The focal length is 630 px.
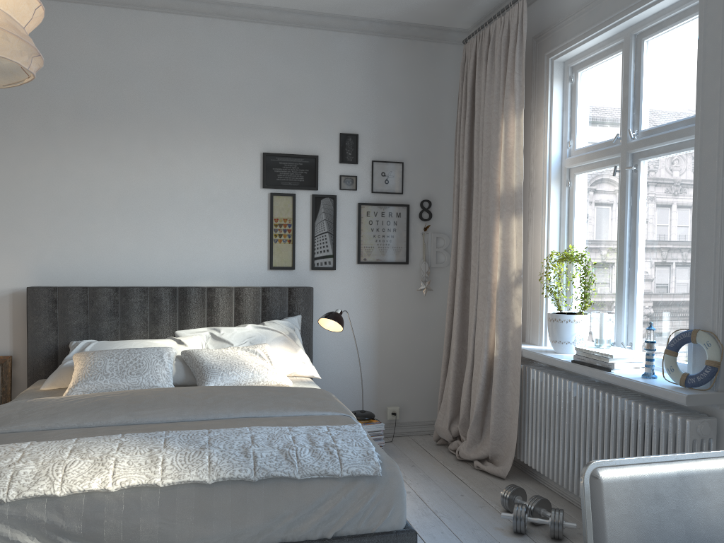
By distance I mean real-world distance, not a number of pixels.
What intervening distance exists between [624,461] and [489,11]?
337 cm

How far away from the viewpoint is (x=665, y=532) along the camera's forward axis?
1.37 meters

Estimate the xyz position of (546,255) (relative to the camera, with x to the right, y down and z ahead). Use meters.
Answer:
(1.04, -0.15, 3.53)

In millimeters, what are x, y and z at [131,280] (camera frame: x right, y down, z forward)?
(-1436, -17, 3913)

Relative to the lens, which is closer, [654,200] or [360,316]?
[654,200]

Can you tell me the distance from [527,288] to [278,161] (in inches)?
70.1

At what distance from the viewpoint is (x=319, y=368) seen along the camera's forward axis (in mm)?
4245

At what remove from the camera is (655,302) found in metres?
2.88

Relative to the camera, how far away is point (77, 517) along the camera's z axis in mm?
1822

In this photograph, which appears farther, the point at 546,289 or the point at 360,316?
the point at 360,316

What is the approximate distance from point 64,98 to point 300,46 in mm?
1496

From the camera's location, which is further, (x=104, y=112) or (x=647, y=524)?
(x=104, y=112)

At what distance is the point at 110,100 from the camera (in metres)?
3.84

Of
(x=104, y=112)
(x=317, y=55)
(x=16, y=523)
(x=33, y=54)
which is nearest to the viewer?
(x=33, y=54)

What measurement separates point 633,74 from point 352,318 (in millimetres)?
2253

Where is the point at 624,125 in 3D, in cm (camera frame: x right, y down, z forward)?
(126, -76, 301)

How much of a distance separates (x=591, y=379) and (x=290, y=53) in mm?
2741

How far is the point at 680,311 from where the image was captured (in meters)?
2.73

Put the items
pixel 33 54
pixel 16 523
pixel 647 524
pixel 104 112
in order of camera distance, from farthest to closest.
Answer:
pixel 104 112, pixel 16 523, pixel 647 524, pixel 33 54

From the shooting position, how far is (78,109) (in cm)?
380

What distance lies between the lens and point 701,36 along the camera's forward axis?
2.44 metres

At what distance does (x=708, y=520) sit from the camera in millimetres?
1401

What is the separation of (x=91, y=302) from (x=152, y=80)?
1.42m
